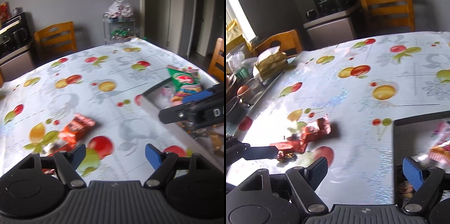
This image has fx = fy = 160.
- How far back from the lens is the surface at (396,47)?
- Around 49.8 cm.
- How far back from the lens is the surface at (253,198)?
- Around 5.6 cm.
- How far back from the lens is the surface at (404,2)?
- Around 104.4 cm.
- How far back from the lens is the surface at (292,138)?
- Around 36.3 cm.
